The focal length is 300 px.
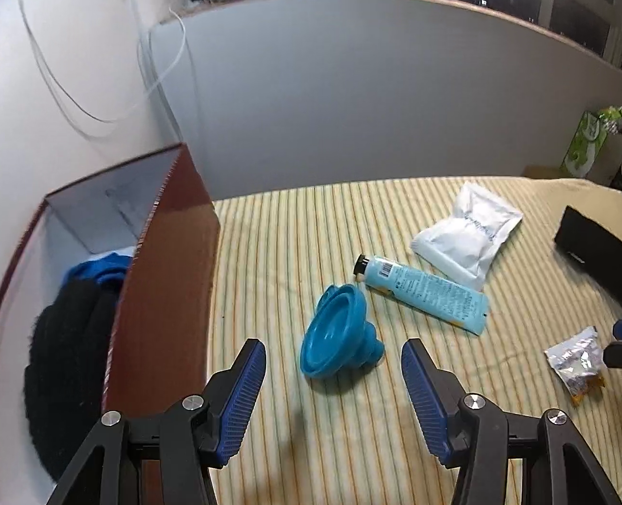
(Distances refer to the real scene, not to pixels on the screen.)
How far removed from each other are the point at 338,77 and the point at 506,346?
1.794ft

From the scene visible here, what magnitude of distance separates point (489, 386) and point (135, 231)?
1.136 ft

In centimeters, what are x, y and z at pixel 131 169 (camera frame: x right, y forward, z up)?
(-15.5, 21.2, 7.2)

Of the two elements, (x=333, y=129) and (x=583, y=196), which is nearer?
(x=583, y=196)

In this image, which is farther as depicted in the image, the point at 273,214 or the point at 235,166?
the point at 235,166

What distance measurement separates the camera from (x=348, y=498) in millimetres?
132

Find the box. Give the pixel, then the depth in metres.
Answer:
[167,295], 0.164 metres

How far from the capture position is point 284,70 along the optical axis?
49.5 cm

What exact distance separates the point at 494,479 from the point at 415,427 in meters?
0.136

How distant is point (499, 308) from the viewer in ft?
0.645

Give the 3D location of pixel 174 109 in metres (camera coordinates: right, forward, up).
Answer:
(-0.292, 0.523, 0.303)

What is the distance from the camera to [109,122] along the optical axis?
0.339 meters

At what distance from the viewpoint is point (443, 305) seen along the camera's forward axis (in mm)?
197

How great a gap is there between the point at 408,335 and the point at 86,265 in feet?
0.866

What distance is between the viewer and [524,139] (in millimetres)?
619

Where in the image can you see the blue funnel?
[337,336]

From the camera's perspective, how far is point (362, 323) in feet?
0.513

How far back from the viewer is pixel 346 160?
26.45 inches

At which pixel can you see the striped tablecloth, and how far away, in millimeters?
(321,477), 143 millimeters

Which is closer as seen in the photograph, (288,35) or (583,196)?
(583,196)
